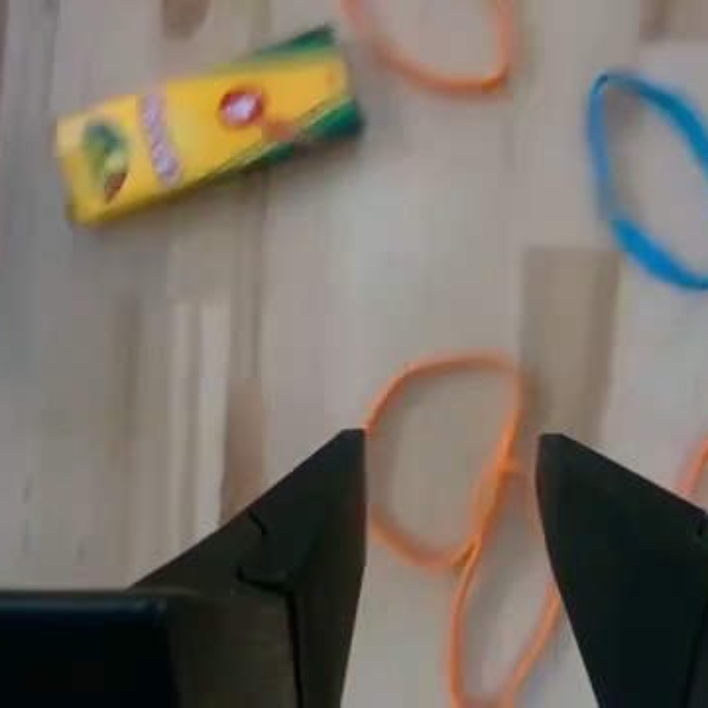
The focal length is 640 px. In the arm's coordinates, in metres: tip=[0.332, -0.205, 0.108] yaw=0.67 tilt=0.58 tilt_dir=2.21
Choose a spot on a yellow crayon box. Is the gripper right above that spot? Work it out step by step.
Yellow crayon box: at (227, 120)
Where the gripper would land: (421, 487)
Offset right in the picture ≈ -0.062 m
Offset up in the picture ≈ 0.114 m
Picture right, in the arm's axes = (cos(yaw), sin(yaw)) = (cos(0.67), sin(0.67)) = (0.784, 0.621)
Picture up, in the arm's axes = (-sin(yaw), cos(yaw)) = (-0.621, 0.784)
Move = offset right × picture right + offset up × picture up = -0.062 × (0.784, 0.621) + 0.114 × (-0.621, 0.784) = (-0.119, 0.051) m
Goal = tip + move = (0.332, -0.205) + (-0.119, 0.051) = (0.213, -0.154) m
Distance to move = √((-0.119)² + 0.051²) = 0.129 m
Lined up (within 0.02 m)? 0.129 ≥ 0.02, so no
